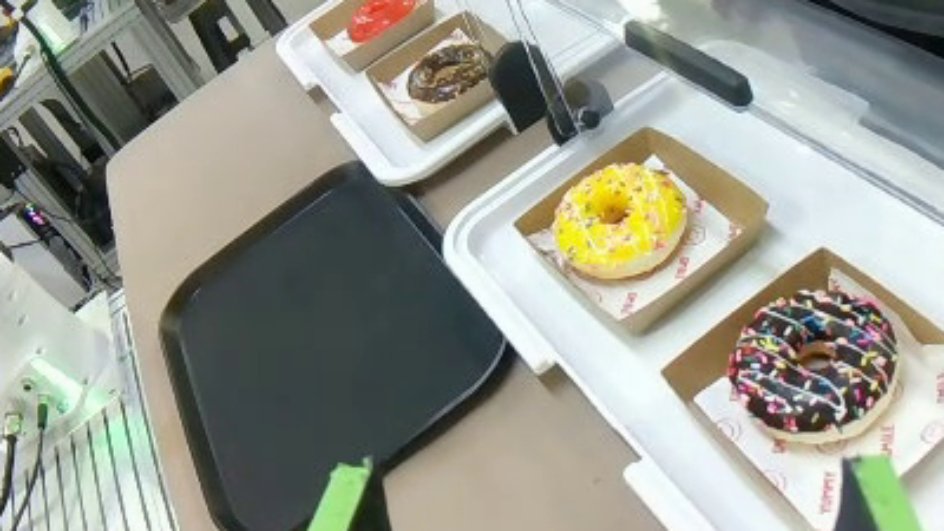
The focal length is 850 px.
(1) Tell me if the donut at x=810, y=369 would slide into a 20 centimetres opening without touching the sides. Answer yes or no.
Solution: yes
